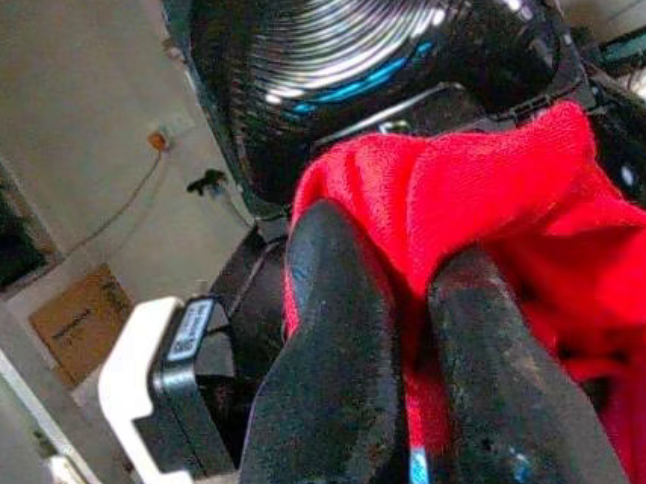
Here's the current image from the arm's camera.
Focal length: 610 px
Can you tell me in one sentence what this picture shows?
Two dark gripper fingers press into a bunched red cloth in front of a shiny black ridged surface, with a pale wall, a cable and a cardboard box in the background.
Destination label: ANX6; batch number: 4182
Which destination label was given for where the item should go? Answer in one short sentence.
The destination label is ANX6.
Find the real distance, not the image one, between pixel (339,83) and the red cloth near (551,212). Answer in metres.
0.709 m
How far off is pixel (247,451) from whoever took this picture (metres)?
0.063 m
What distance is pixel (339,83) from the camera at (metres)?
0.777 m
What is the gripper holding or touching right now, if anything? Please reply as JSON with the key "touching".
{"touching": "red fabric"}
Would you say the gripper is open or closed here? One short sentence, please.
The gripper is partly open, with a gap between its two fingers.
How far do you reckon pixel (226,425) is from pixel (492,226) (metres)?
0.110 m
